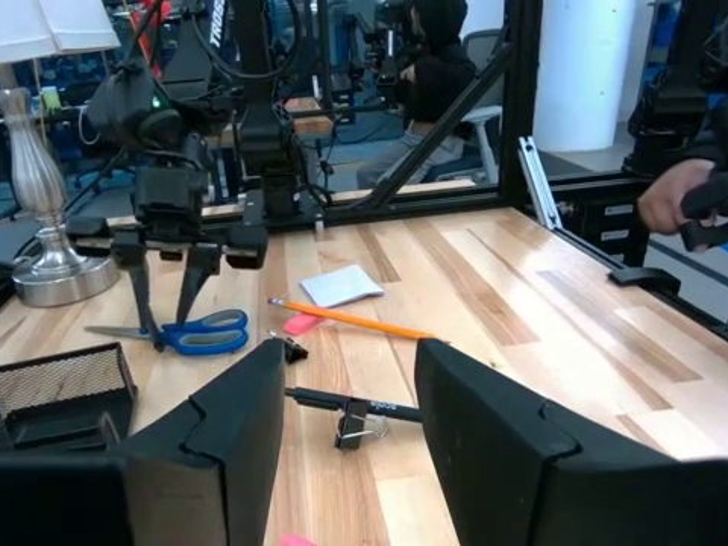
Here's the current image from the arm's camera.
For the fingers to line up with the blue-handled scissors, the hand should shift 105 millimetres left.
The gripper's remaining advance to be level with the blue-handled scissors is 335 millimetres.
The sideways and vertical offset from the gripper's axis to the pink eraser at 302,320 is 17 millimetres left and 157 millimetres down.
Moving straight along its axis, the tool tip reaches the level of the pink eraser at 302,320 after 362 millimetres.
